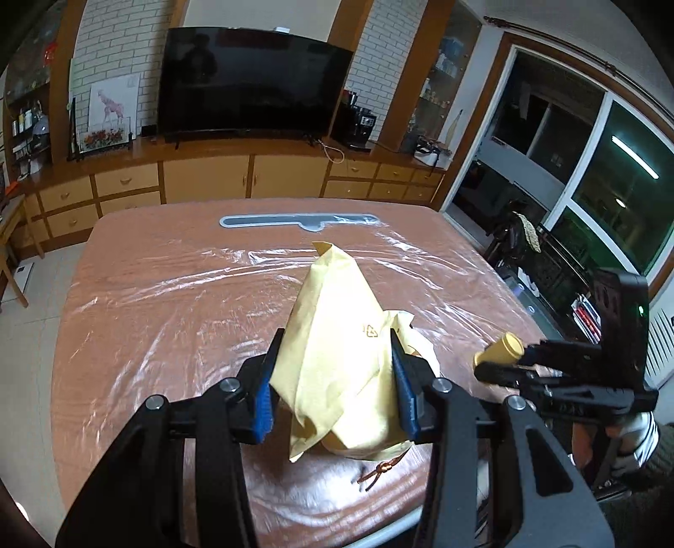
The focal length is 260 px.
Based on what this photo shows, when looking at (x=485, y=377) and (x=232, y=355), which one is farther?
(x=232, y=355)

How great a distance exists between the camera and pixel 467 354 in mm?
286

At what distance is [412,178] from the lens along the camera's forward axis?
2298 millimetres

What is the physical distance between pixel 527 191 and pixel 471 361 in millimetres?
3785

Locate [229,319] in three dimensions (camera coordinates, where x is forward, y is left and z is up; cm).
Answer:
(23.8, 10.3, -4.3)

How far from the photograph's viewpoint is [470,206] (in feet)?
9.56

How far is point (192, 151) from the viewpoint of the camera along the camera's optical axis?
4.098 feet

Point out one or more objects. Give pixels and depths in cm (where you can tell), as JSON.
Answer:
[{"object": "dark television", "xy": [253, 84], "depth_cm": 125.4}, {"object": "crumpled yellow paper bag", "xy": [337, 358], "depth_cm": 8.5}, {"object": "brown twisted cord handle", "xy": [379, 470]}, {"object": "grey flat strip", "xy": [299, 220], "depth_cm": 39.4}]

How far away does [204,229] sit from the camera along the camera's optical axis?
32.1 cm

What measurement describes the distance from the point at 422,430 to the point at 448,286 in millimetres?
353

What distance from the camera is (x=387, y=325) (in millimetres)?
105

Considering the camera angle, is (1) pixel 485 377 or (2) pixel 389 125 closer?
(1) pixel 485 377

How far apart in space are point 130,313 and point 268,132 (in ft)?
6.04

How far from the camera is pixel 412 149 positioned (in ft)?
7.82

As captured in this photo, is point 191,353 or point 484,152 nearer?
point 191,353

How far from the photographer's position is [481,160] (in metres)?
3.21

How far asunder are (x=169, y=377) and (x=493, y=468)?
9.03 inches

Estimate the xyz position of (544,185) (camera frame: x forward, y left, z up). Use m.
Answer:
(2.521, -2.883, 1.245)
